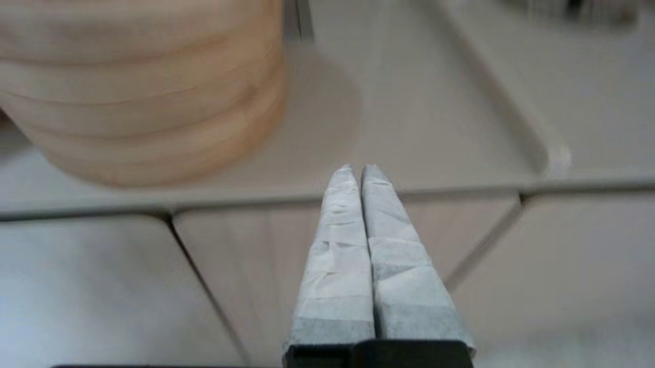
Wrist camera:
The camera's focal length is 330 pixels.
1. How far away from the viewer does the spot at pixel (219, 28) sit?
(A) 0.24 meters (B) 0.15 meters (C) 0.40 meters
(A) 0.24 meters
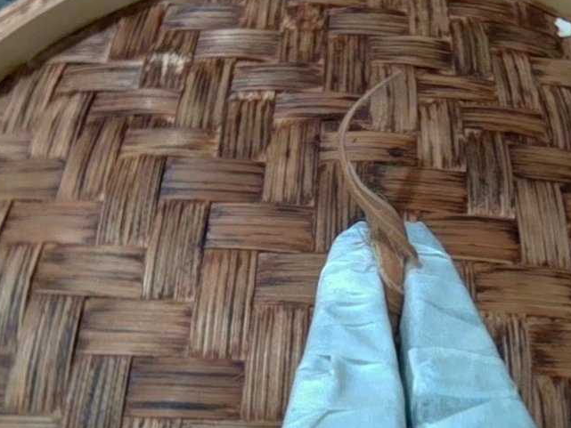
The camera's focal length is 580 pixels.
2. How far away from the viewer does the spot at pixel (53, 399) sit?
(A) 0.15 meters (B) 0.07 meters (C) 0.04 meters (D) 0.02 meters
(A) 0.15 meters
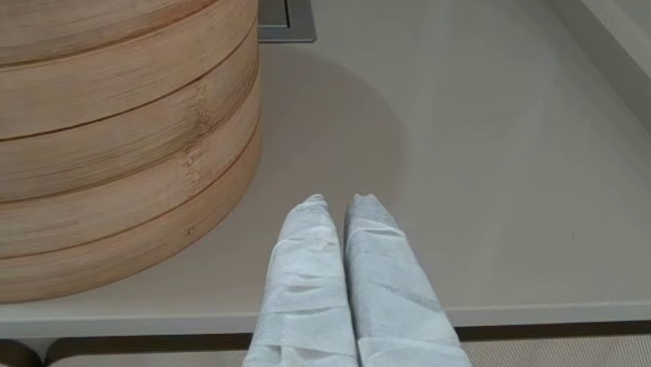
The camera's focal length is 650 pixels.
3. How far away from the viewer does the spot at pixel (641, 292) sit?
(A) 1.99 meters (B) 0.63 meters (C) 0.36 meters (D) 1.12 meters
(C) 0.36 meters
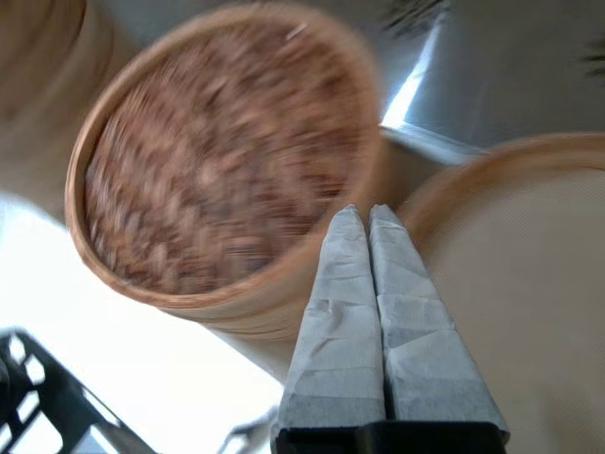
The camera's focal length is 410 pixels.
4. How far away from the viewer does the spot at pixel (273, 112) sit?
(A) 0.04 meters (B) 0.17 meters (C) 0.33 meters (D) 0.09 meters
(C) 0.33 meters
